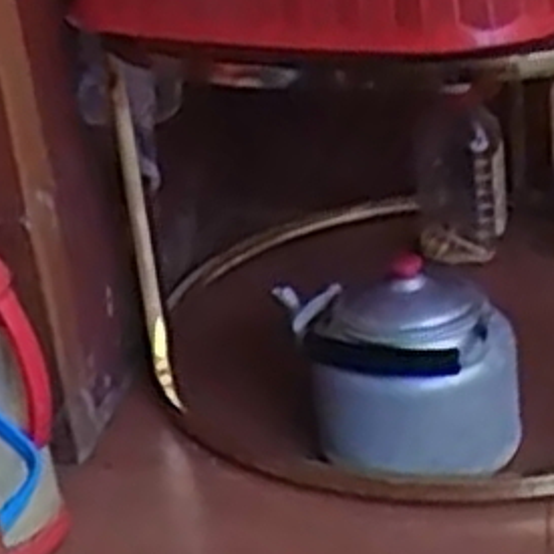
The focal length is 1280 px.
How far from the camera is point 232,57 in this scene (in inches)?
44.89

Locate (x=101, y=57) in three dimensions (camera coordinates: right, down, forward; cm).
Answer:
(-18.2, -22.8, 131.9)

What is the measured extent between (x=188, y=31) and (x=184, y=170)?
79.8 cm

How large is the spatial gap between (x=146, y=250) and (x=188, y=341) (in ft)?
0.39

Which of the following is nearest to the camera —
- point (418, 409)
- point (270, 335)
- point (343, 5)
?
point (343, 5)

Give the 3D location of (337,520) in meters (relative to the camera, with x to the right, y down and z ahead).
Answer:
(0.059, 0.237, 1.257)

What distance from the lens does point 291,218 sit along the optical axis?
1872mm

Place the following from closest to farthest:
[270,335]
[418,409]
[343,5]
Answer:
[343,5] < [418,409] < [270,335]

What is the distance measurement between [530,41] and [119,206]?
1.811ft

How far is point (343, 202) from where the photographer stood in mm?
1813

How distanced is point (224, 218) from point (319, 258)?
0.810 ft

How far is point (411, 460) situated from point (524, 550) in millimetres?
142

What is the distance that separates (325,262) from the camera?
5.732 feet

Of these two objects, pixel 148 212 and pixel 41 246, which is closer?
pixel 41 246

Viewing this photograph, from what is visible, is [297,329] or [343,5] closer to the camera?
[343,5]

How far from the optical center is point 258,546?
1.28m

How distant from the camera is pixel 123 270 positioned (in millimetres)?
1447

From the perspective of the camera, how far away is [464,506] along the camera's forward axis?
1241 millimetres

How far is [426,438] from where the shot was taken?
49.65 inches

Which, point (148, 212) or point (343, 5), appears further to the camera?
point (148, 212)

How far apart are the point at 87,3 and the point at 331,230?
661 mm

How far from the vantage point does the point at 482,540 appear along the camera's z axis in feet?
3.96

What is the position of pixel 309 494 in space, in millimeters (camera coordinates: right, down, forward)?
(32, 216, 1281)
